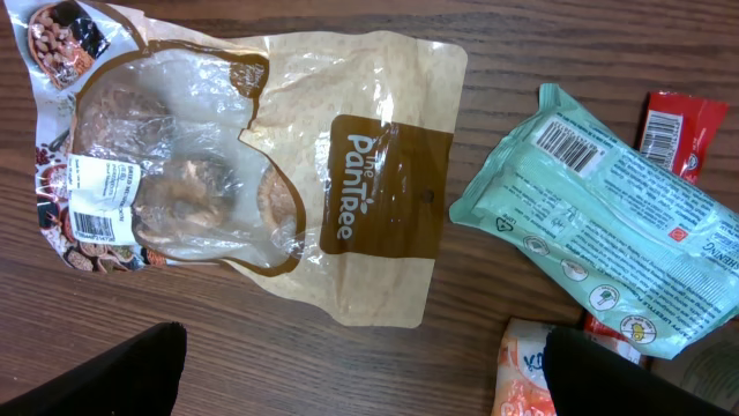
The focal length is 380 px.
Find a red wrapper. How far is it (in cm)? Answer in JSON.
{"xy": [684, 120], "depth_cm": 17.8}
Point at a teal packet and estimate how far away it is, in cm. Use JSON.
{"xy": [621, 230], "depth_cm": 16.6}
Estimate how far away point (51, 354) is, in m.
0.26
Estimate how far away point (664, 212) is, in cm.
16.0
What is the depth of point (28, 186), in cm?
23.8
